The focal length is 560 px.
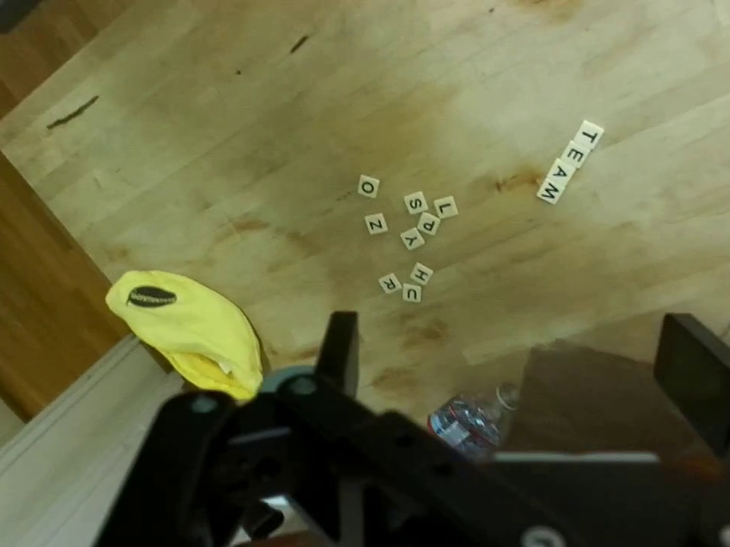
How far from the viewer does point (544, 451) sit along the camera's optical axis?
62.6cm

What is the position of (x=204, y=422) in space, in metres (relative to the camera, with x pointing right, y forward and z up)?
(-0.029, 0.103, -0.027)

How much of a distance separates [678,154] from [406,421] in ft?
1.430

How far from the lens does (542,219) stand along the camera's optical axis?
49.6cm

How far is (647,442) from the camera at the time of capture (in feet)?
1.897

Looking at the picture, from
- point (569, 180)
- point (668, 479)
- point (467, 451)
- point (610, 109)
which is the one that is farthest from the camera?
point (467, 451)

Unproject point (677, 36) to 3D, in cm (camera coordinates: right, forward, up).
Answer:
(23.0, 39.7, 17.4)

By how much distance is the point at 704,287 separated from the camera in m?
0.480

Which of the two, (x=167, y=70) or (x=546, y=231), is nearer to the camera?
(x=546, y=231)

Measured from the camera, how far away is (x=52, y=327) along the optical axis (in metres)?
2.067

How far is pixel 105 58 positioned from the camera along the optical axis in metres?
0.554

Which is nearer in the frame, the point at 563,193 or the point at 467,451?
the point at 563,193

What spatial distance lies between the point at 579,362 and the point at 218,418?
0.518 m

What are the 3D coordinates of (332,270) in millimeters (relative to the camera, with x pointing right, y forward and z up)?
(-34, 594, 3)

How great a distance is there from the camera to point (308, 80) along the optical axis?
1.644 ft

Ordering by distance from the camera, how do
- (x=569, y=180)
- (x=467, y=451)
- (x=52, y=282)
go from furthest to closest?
(x=52, y=282)
(x=467, y=451)
(x=569, y=180)

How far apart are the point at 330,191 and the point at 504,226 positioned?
0.171 m

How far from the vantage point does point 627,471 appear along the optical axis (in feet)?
0.295

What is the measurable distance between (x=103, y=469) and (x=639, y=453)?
4.978ft

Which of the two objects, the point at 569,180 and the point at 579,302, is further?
the point at 579,302

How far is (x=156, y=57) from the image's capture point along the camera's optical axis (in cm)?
53.6

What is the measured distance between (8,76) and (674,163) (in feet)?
5.705

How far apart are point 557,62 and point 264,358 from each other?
46.3 cm
